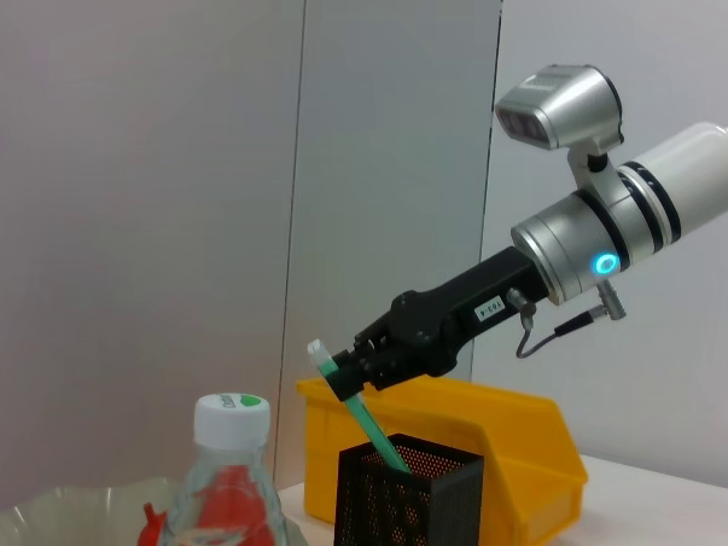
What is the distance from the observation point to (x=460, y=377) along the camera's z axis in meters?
1.022

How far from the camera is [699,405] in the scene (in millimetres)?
896

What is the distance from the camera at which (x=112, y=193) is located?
53.2 centimetres

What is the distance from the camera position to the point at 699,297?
0.893 metres

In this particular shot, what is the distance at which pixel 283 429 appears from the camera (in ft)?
2.342

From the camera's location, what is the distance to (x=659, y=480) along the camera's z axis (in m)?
0.848

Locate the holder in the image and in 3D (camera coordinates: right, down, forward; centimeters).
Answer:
(406, 503), at (2.6, 14.2, 45.4)

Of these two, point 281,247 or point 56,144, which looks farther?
point 281,247

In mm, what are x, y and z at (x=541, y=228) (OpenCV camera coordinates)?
(110, -27, 459)

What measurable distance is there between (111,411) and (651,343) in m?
0.659

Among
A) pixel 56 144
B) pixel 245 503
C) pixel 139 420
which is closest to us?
pixel 245 503

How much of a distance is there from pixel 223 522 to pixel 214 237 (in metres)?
0.349

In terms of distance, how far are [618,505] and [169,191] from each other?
0.536 metres

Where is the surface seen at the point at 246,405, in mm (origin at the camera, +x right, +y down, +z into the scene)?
(-50, 56, 311)

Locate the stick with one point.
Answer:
[361,408]

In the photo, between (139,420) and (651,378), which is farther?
(651,378)

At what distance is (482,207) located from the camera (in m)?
1.025

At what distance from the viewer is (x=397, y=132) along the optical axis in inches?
32.89

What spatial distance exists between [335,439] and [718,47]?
0.648m
